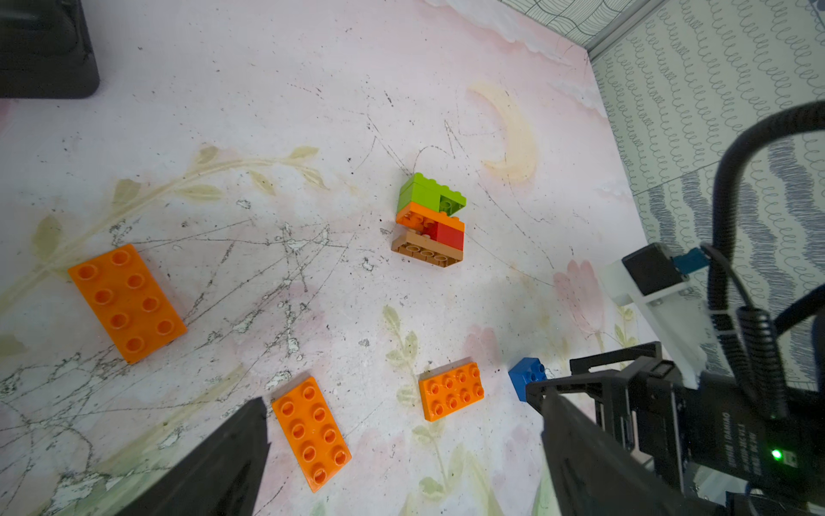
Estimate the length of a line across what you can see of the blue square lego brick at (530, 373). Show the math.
Physical size ≈ 3.8 cm
Edge pixels: (514, 388), (541, 364)
Size in the image = √((541 - 514)² + (388 - 364)²) = 36 px
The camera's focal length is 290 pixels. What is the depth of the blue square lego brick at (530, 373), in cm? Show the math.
Depth = focal length × physical size / size in the image = 290 × 3.8 / 36 = 30.6 cm
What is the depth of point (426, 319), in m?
0.28
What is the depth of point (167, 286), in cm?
19.7
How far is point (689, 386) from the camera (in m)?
0.20
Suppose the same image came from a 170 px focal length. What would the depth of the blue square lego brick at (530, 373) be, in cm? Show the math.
Depth = focal length × physical size / size in the image = 170 × 3.8 / 36 = 17.9 cm
